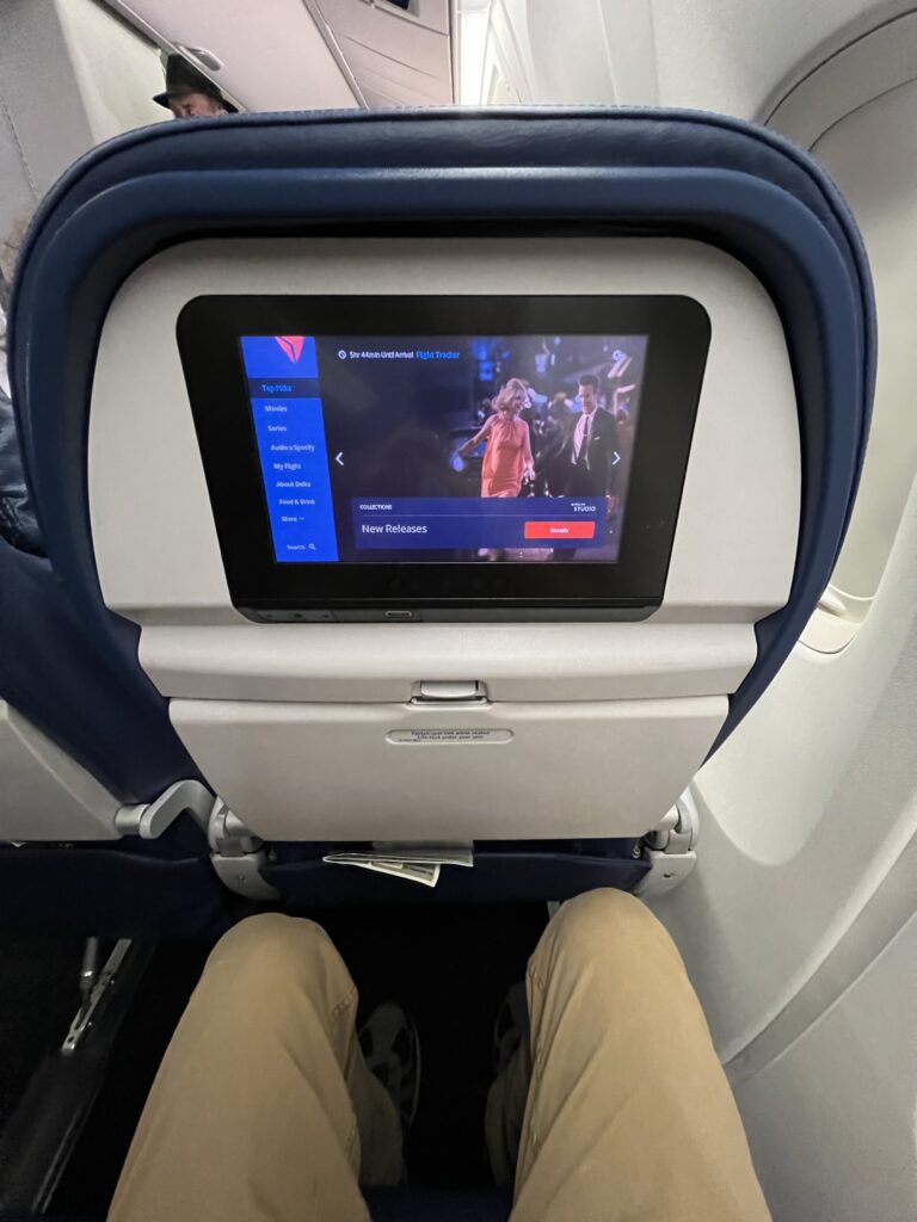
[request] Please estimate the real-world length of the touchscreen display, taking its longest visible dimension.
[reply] 23 centimeters.
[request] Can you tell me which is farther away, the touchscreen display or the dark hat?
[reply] The dark hat.
